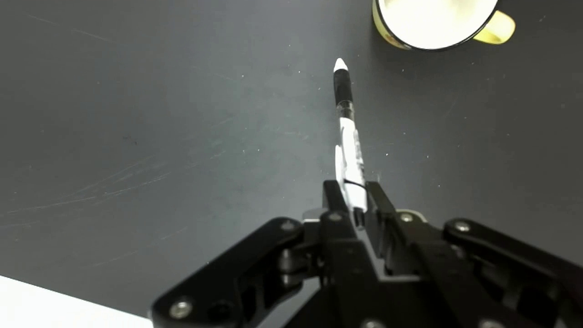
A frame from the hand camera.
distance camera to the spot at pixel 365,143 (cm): 39
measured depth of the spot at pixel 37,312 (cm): 54
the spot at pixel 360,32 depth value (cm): 36
